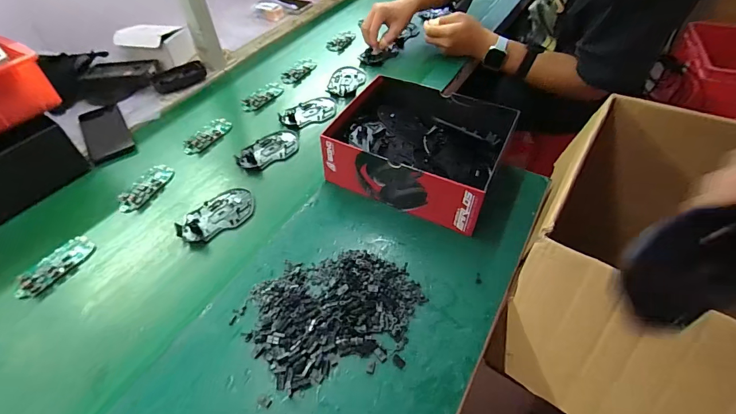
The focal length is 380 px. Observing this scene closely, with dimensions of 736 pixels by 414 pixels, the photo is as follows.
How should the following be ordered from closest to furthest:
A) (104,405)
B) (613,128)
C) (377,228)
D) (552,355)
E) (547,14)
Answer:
(104,405), (552,355), (377,228), (613,128), (547,14)

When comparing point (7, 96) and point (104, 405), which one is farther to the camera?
point (7, 96)

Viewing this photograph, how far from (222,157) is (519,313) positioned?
1.698 ft

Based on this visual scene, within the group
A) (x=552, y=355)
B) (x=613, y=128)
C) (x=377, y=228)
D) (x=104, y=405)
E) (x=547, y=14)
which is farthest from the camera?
(x=547, y=14)

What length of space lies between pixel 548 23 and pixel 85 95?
102.6cm

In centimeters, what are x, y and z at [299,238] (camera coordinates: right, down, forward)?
(-9.5, 4.3, 52.4)

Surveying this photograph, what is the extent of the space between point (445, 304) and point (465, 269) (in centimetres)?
6.0

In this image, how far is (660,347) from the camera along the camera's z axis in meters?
0.397

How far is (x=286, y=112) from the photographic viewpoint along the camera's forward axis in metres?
0.728

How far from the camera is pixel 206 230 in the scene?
0.544m

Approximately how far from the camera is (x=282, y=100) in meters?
0.760

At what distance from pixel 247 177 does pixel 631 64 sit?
786 mm

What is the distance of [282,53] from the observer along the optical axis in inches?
35.03

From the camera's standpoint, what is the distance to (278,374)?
40.5 centimetres

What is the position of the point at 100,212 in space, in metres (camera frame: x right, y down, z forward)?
(-0.432, 0.008, 0.603)

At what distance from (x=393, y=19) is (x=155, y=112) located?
0.554 metres

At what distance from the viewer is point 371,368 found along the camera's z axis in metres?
0.411

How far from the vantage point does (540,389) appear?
0.457 metres

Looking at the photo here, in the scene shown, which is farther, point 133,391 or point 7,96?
point 7,96

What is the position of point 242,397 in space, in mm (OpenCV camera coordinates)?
(-130, 196, 394)

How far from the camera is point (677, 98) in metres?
0.947

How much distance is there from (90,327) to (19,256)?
196 millimetres

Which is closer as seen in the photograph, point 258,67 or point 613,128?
point 613,128
